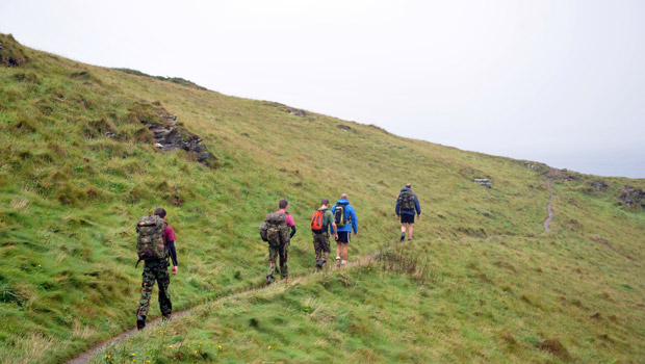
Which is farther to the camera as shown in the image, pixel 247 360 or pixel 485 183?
pixel 485 183

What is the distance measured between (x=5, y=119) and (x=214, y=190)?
8.54 m

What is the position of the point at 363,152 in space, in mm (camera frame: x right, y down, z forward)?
(6092, -4395, 50625)

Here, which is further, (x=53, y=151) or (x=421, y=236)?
(x=421, y=236)

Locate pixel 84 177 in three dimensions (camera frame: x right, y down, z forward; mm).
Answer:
(-9120, -180, 13102)

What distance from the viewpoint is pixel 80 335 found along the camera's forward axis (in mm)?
6805

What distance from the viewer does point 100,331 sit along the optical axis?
733 cm

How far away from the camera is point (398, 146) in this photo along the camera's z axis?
195 feet

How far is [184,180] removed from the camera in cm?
1670

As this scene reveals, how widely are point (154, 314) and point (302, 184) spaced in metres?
16.3

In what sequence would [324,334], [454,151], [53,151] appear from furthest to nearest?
[454,151] → [53,151] → [324,334]

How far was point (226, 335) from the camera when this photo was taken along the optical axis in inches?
259

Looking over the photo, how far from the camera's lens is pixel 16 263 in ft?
24.6

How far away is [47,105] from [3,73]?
3304 millimetres

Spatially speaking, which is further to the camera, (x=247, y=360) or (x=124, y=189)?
(x=124, y=189)

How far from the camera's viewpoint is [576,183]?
2753 inches

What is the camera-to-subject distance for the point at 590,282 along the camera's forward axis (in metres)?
21.5

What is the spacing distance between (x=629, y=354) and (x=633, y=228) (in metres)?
48.6

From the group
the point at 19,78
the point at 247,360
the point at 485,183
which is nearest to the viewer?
the point at 247,360

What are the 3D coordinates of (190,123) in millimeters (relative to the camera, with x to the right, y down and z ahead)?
(-10615, -4741, 27547)

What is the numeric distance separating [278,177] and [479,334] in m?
16.0

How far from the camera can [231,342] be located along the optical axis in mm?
6355

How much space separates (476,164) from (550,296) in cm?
5217
